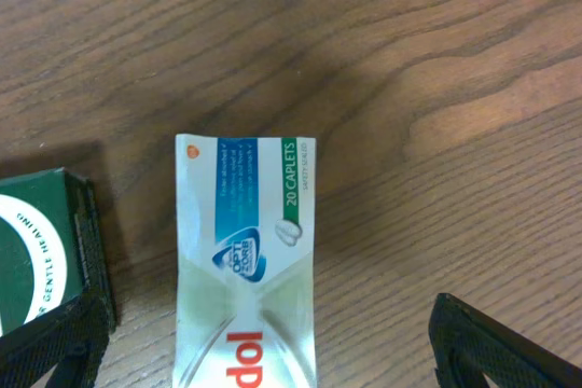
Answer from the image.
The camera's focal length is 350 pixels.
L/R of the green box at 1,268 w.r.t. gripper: left
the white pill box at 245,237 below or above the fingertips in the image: above
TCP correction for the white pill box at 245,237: 8 mm left; 9 mm up
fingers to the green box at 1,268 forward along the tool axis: 21 mm
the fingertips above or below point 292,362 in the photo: above
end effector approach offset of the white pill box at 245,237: 28 mm
